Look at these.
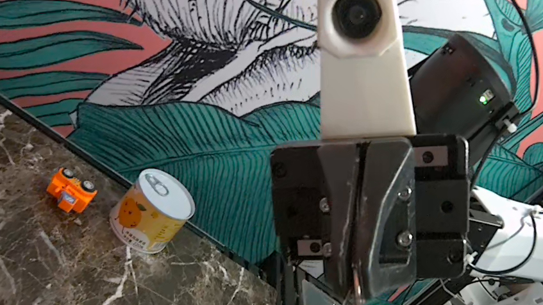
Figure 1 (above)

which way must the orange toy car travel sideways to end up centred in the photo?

right

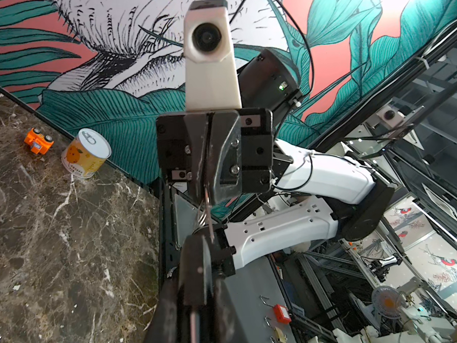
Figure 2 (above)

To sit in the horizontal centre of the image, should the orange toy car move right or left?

right

